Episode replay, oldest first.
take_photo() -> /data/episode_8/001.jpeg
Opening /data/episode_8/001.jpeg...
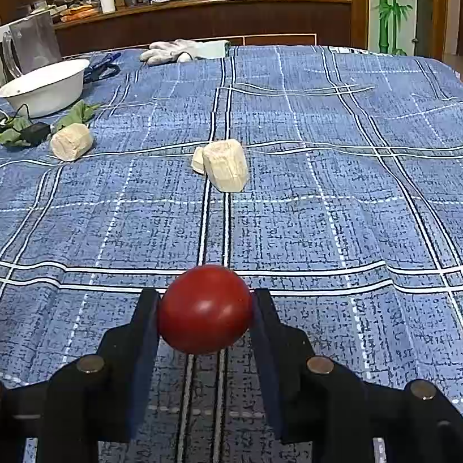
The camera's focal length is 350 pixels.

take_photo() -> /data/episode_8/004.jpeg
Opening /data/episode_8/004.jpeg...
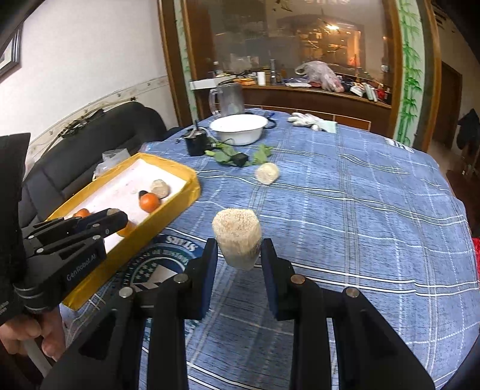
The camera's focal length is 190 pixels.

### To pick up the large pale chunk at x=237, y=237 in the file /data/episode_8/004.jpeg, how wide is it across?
3 centimetres.

